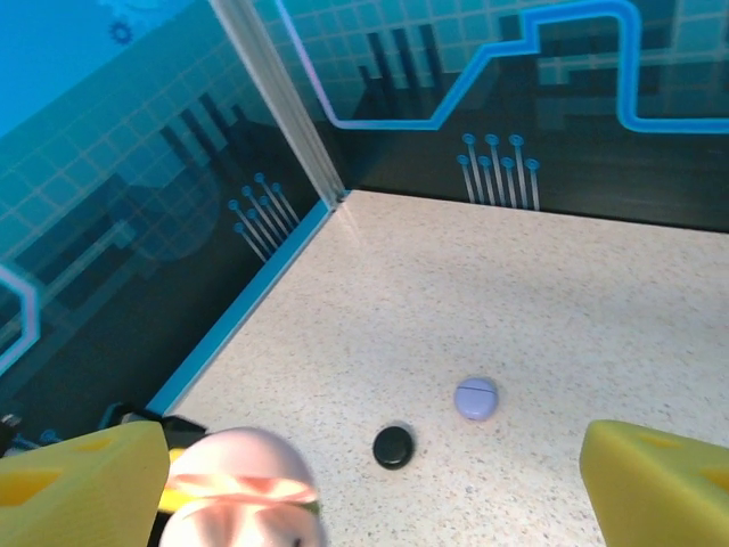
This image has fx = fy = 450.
Tell me the distance from the viewpoint to pixel (583, 168).
Options: 0.876 m | 1.864 m | 0.600 m | 1.277 m
0.600 m
Along the viewing direction, how far away is pixel (239, 272)?
Options: 0.142 m | 0.835 m | 0.463 m | 0.256 m
0.835 m
Camera distance of pixel (595, 425)?
Options: 0.298 m | 0.163 m | 0.089 m | 0.049 m
0.089 m
Estimate the camera's range to pixel (607, 383).
Options: 4.915 m | 1.053 m | 0.487 m | 2.275 m
0.487 m
What's the camera-distance offset of pixel (453, 52) beyond pixel (597, 393)?
Options: 0.048 m | 0.096 m
0.096 m
How far away from the viewer does pixel (420, 117) sit?
Options: 0.691 m | 1.182 m
0.691 m
Now find how far pixel (239, 272) is from pixel (597, 393).
Options: 0.617 m | 1.192 m
0.617 m
